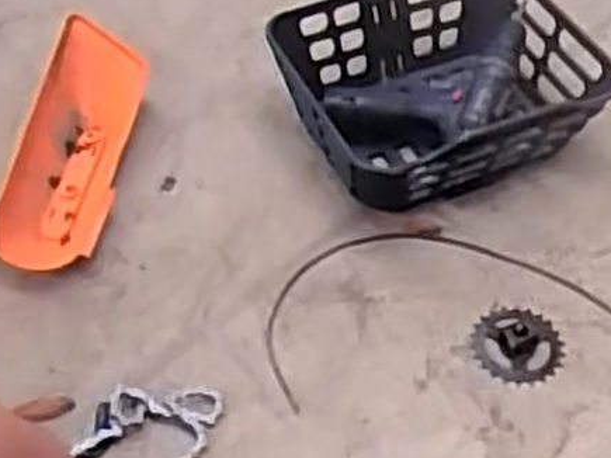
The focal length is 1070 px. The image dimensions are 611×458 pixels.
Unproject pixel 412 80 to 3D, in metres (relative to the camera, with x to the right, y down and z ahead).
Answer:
(0.126, -0.174, 1.254)

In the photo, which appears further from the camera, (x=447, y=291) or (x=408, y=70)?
(x=408, y=70)

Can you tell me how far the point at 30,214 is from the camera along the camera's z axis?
1112 millimetres

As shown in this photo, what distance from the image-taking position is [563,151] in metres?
1.186

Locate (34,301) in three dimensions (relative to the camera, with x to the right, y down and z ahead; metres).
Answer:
(-0.270, 0.072, 1.067)

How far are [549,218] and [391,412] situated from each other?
0.295m

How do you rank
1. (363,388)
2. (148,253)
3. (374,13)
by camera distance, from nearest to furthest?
1. (363,388)
2. (148,253)
3. (374,13)

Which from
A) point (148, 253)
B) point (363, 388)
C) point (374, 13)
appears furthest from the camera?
point (374, 13)

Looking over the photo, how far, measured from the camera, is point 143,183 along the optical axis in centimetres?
116.2

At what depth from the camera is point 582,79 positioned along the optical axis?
1188 mm

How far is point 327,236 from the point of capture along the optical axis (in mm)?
1108

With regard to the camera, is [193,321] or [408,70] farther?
[408,70]

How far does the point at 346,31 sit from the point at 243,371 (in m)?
0.426

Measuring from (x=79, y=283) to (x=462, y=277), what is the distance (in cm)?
38.7

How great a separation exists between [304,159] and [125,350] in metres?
0.302

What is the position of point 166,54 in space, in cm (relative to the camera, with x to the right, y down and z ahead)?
(-16.8, -21.2, 129.0)

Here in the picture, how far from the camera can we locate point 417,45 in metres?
1.274

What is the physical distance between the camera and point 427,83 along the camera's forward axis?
1219mm

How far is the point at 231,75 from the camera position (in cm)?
128.1

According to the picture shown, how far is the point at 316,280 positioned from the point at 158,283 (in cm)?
16.1

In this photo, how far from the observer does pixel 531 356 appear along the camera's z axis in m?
1.021

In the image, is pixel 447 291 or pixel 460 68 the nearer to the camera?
pixel 447 291

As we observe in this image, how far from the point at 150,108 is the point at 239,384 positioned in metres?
0.383
